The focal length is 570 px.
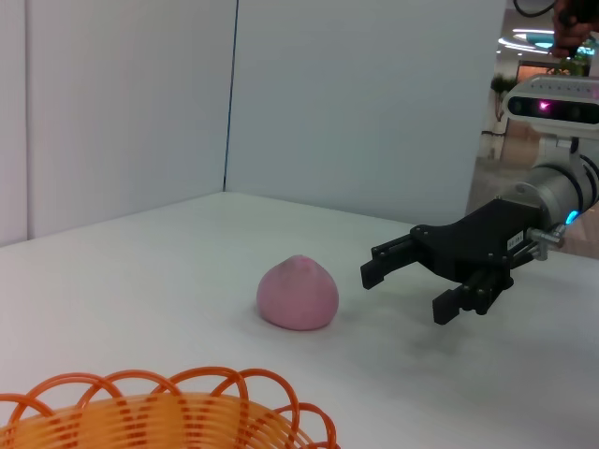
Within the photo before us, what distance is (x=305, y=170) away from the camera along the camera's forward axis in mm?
846

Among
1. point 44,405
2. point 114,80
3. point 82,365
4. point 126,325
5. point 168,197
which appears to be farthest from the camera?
point 168,197

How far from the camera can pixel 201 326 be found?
0.414 meters

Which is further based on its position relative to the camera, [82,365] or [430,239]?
[430,239]

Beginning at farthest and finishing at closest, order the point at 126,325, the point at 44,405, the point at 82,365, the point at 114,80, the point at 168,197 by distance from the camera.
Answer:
1. the point at 168,197
2. the point at 114,80
3. the point at 126,325
4. the point at 82,365
5. the point at 44,405

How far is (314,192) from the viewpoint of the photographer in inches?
33.42

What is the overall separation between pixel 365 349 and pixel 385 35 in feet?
1.682

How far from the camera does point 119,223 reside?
66.1 centimetres

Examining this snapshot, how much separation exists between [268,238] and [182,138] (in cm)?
21.2

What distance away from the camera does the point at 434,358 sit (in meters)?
0.400

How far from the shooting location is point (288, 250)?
618mm

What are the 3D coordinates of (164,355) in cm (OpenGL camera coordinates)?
(-8.3, -8.3, -36.8)

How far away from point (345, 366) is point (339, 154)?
0.492 m

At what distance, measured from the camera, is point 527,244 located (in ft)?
1.399

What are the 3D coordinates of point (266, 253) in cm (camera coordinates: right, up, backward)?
(-2.8, -2.8, -59.9)

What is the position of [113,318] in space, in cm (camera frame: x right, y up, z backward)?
(-13.0, -6.6, -41.5)

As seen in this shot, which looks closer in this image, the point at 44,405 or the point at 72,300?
the point at 44,405

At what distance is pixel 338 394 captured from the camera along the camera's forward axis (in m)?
0.342

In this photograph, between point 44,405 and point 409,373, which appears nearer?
point 44,405

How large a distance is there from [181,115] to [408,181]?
12.79 inches

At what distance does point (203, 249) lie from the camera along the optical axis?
0.594 metres

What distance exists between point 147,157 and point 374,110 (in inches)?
12.48

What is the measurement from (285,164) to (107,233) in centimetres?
31.8
